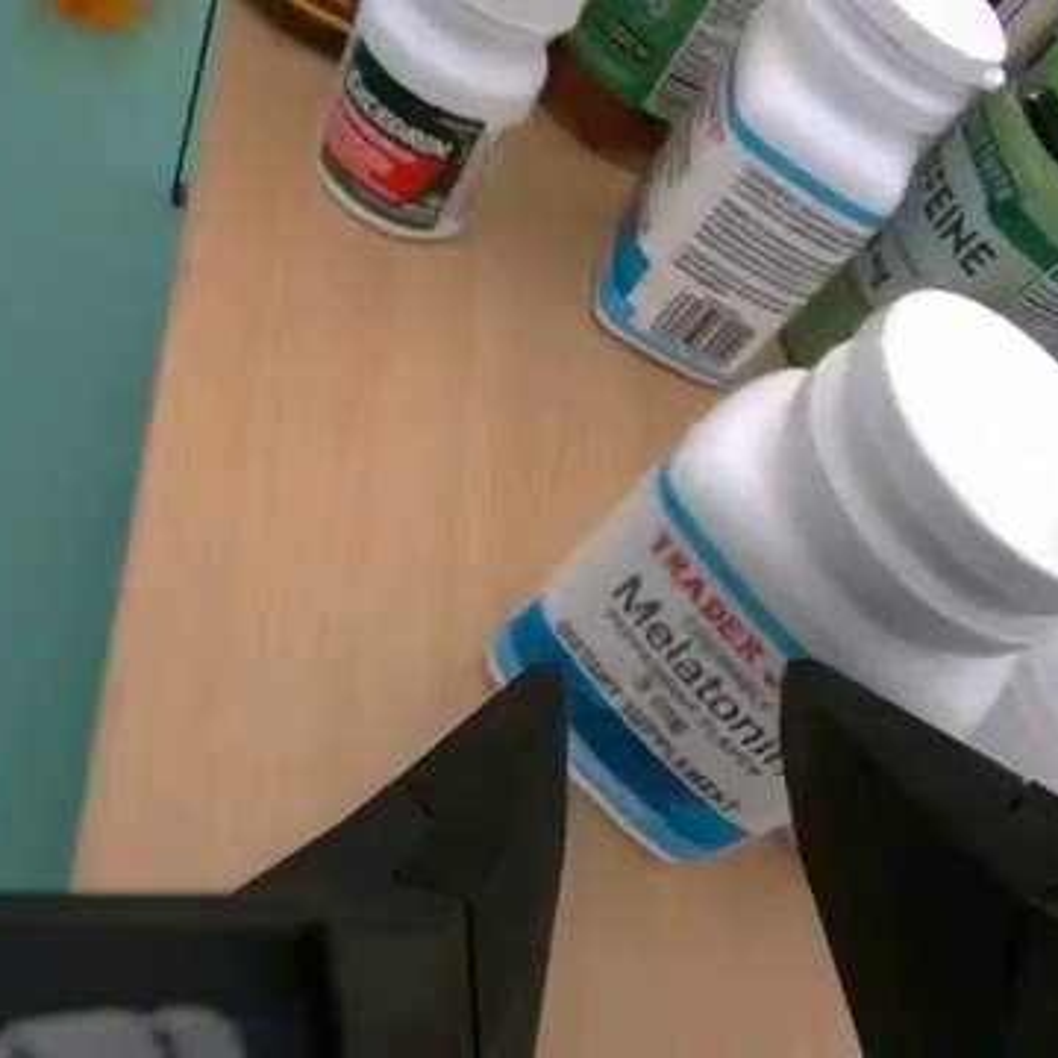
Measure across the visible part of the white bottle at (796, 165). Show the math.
True size: about 4.1 cm
Edges: (708, 91), (874, 231)
Size in the image = sqrt((874 - 708)^2 + (231 - 91)^2) = 217 px
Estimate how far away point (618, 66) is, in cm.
22.2
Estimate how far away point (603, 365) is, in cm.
20.4
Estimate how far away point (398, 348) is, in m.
0.179
